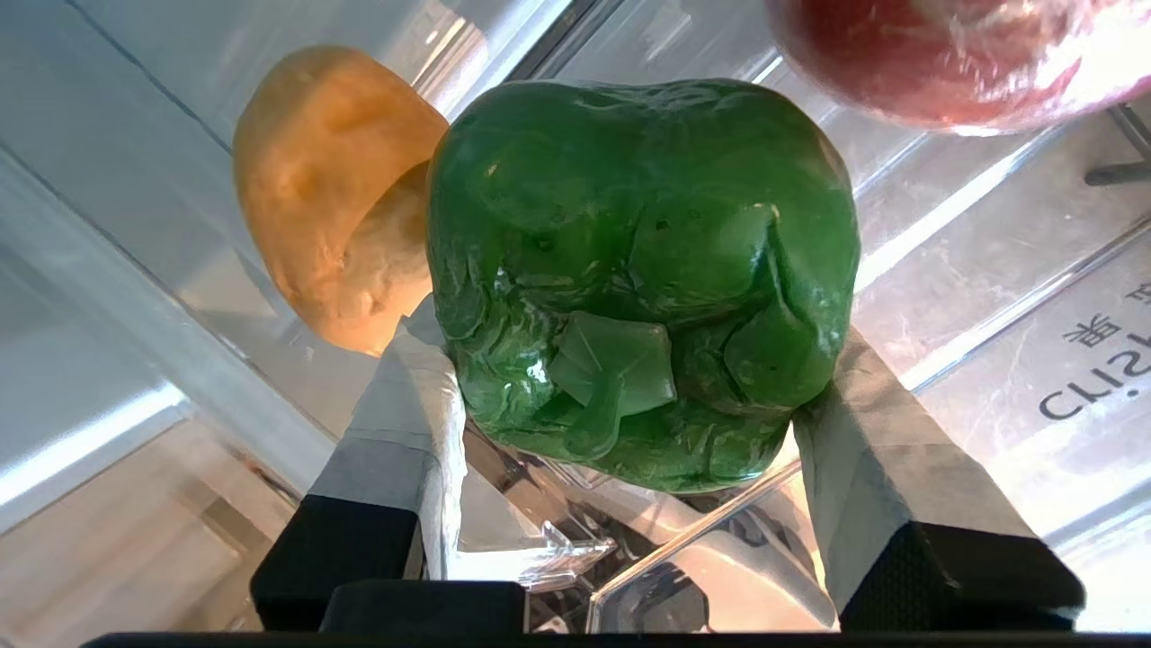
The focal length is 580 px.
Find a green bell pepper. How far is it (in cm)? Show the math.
Position in the image: (638, 269)
Edge pixels: (433, 290), (853, 284)
Apparent size = √((853 - 433)² + (290 - 284)²) = 420 px
Actual size ≈ 6.4 cm
Depth = focal length · actual size / apparent size = 580 · 6.4 / 420 = 8.8 cm
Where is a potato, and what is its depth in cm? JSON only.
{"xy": [337, 193], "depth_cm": 13.9}
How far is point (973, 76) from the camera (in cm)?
10.5
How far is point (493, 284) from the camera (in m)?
0.09
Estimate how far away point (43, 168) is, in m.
0.15
